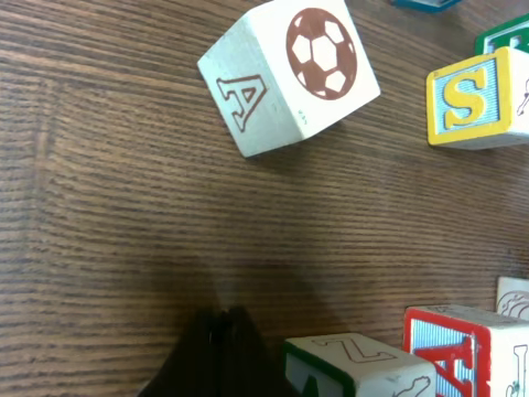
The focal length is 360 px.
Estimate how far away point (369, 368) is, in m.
0.089
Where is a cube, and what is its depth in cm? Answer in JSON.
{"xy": [285, 70], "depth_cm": 7.8}
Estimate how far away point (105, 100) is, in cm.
9.0
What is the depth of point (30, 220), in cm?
8.2
